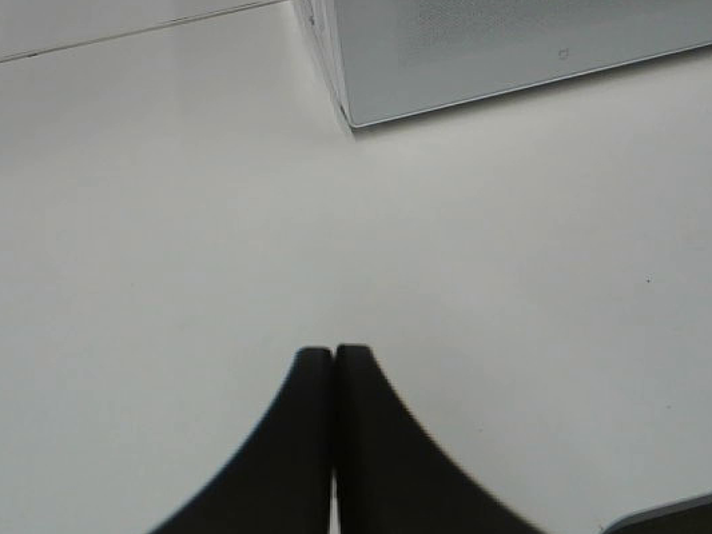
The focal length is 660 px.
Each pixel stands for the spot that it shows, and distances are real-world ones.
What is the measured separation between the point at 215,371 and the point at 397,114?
0.830 feet

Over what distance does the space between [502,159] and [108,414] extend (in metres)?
0.333

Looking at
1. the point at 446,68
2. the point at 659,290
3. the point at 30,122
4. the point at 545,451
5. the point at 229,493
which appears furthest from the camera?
the point at 30,122

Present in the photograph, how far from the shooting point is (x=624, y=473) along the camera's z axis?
1.182ft

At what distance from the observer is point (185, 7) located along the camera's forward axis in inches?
27.78

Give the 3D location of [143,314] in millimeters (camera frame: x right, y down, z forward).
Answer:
(-147, 33, 456)

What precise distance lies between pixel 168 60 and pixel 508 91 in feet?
1.101

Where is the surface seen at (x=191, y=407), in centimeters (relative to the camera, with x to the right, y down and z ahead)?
(-10.1, 8.6, 40.8)

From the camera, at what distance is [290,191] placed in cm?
51.4

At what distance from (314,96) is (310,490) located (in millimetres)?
541

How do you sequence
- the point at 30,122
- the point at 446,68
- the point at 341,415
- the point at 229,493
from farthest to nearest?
the point at 30,122, the point at 446,68, the point at 341,415, the point at 229,493

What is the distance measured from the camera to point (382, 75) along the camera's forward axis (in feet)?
1.632

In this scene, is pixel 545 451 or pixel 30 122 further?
pixel 30 122

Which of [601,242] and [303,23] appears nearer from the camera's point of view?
[601,242]

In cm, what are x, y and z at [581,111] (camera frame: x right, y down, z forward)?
(18.2, -12.6, 53.3)

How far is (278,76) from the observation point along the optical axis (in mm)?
609

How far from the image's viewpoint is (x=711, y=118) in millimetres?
513

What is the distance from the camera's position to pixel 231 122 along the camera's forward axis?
22.62 inches

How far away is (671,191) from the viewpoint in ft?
1.549

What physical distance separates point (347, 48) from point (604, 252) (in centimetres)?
22.7

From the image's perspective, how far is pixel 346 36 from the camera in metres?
0.460

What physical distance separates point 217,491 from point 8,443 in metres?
0.395
